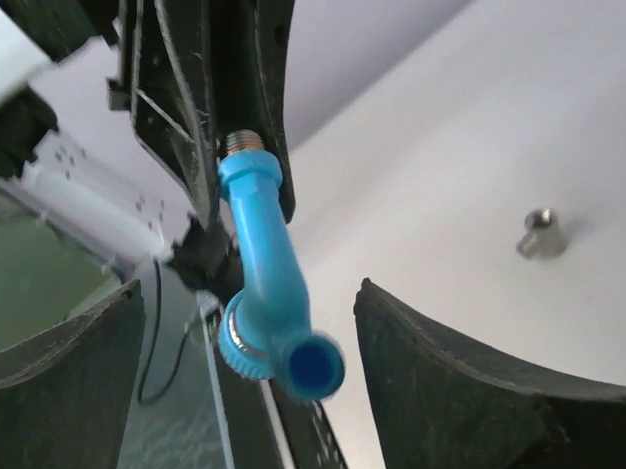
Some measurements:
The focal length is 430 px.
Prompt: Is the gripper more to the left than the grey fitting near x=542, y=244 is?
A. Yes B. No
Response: A.

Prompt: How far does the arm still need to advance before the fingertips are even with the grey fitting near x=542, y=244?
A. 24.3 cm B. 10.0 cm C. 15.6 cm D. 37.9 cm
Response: C.

